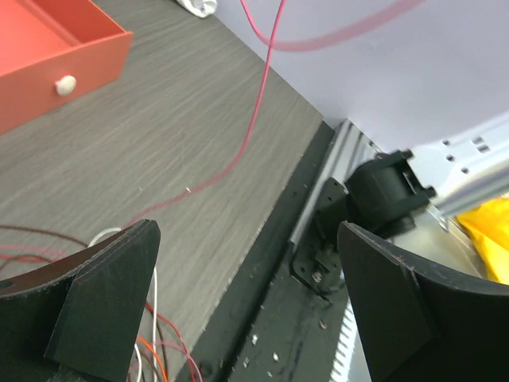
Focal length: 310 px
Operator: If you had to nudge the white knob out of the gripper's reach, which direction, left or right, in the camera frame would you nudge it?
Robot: Left.
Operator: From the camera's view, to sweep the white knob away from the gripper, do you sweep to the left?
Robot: Yes.
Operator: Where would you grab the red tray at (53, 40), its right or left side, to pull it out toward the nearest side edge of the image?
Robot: Left.
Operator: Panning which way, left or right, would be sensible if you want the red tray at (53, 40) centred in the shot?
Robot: Left.
